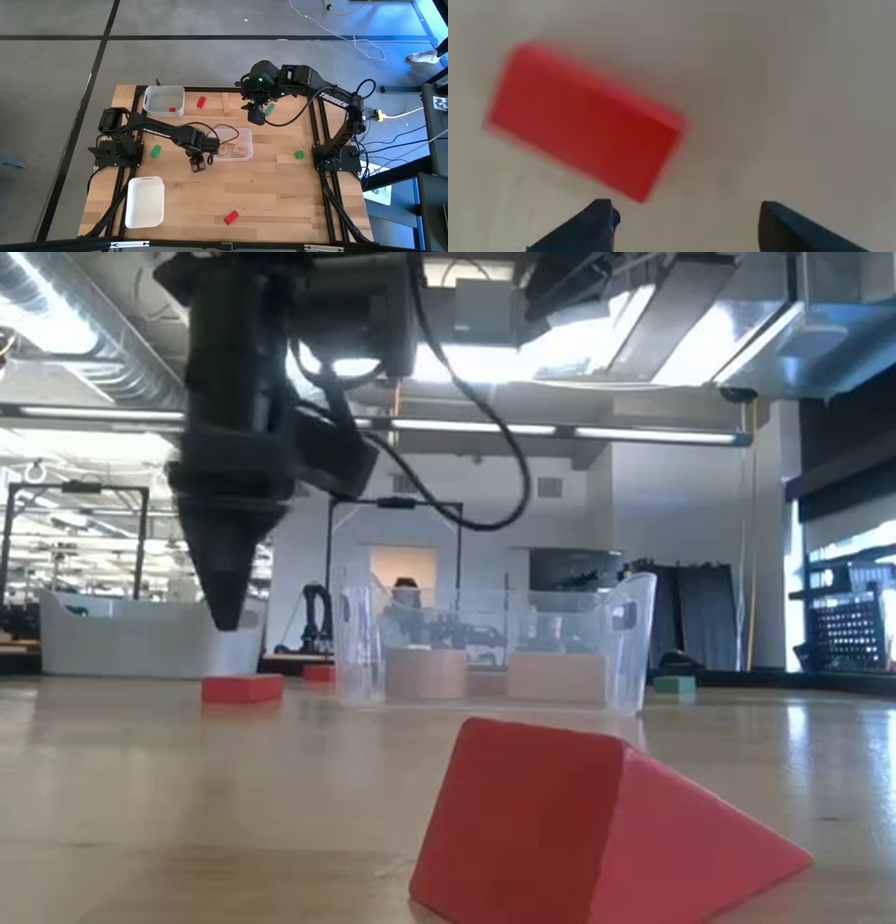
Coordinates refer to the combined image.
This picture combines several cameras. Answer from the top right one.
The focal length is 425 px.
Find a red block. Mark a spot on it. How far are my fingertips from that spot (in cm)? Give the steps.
Where the fingertips would meet: pixel (683, 222), depth ≈ 11.0 cm
Red block: pixel (585, 122), depth ≈ 13.9 cm
Ahead = object depth − fingertip depth = 13.9 − 11.0 = 2.9 cm
Right of the fingertips ≈ -2.9 cm
Down from the fingertips ≈ -2.8 cm
Distance = √(ahead² + right² + down²) = √(2.9² + (-2.9)² + (-2.8)²) = 5.0 cm
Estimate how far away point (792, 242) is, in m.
0.083
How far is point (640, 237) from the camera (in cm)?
16.2
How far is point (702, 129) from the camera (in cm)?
14.7
